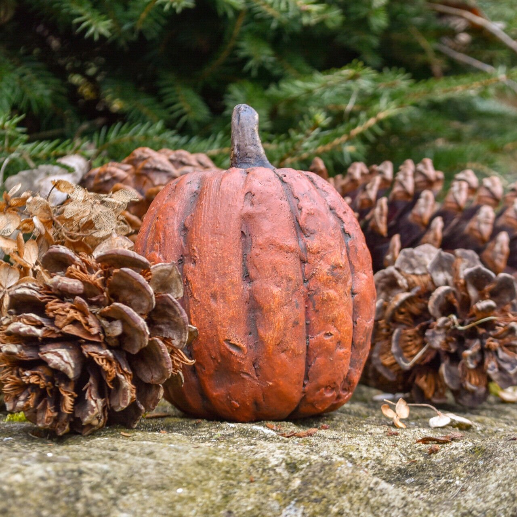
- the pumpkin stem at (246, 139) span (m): 0.02
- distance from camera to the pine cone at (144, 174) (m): 0.35
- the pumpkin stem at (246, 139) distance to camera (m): 0.31
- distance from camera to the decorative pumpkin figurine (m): 0.28
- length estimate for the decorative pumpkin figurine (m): 0.10
